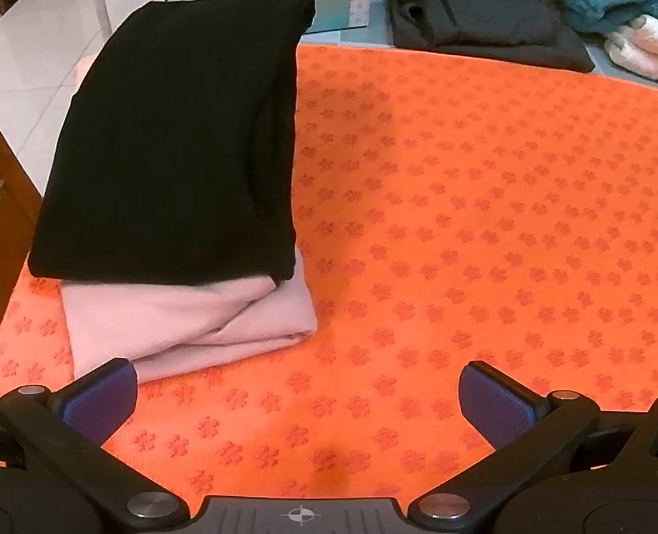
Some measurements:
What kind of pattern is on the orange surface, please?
Small flower or paw-like prints
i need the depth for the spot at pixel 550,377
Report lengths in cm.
26.4
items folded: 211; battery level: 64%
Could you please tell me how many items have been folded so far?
211 items
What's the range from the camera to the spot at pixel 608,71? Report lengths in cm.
46.8
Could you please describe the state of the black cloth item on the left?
It is folded and lying on top of a pink cloth item.
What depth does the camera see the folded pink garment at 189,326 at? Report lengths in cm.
24.5
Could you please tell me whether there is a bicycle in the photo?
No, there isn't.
